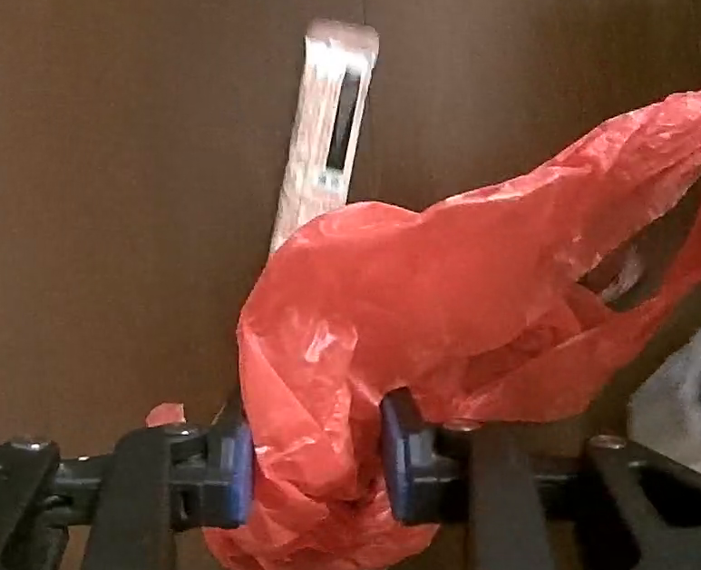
Prompt: Estimate the true distance between pixel (534, 134) and pixel (491, 289).
Response: My estimate is 18.4 centimeters.

Prompt: Distance, pixel (341, 448) to pixel (498, 16)?
Response: Looks like 23.4 centimeters.

Prompt: What distance separates pixel (136, 276) from the camera?
Response: Pixel (136, 276) sits about 29.0 centimeters away.

Prompt: How long would a straight line from pixel (136, 276) to pixel (96, 16) be?
Response: About 12.1 centimeters.

Prompt: In this image, which is closer: pixel (341, 448) or pixel (534, 134)?
Response: Pixel (341, 448), it seems.

Prompt: Give the range difference of pixel (498, 16) relative to pixel (308, 416).
Response: Roughly 15.9 centimeters.

Prompt: What distance is pixel (491, 289) from the camera at?
Response: Pixel (491, 289) sits about 13.7 centimeters away.

